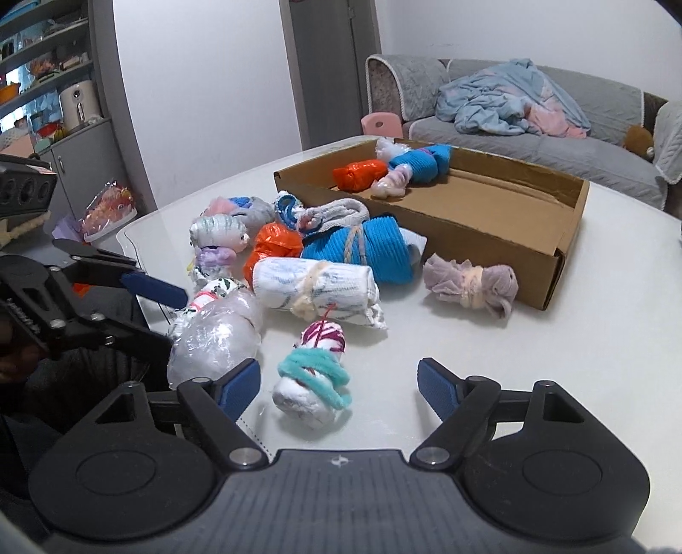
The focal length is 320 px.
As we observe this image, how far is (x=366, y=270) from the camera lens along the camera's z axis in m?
0.19

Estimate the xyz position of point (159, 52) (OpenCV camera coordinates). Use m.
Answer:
(-0.740, -0.986, 0.863)

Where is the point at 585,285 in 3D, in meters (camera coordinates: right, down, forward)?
(0.210, -0.004, 0.208)

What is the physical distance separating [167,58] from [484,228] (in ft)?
4.57

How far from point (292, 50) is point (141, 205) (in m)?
1.12

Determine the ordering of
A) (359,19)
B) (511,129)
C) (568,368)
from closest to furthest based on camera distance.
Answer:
(568,368)
(511,129)
(359,19)

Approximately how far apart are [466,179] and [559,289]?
249 millimetres

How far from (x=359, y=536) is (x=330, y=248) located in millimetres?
200

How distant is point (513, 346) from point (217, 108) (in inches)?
58.17

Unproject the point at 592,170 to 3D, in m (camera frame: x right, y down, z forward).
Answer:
(0.917, -0.434, 0.799)

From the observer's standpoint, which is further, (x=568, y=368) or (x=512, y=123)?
(x=512, y=123)

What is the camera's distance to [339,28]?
1.66 m

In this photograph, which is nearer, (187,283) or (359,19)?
(187,283)

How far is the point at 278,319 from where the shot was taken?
0.23 metres

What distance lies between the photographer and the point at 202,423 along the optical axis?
0.07 metres

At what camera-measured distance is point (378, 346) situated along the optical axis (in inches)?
7.61

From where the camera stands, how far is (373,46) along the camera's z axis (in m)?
1.69

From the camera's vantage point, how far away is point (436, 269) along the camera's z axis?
0.676 feet

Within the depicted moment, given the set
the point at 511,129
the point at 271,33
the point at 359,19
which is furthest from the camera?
the point at 359,19

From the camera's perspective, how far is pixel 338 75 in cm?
191.4

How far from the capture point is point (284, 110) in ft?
4.70

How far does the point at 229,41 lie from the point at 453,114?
3.603ft

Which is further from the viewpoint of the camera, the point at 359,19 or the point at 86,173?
the point at 359,19
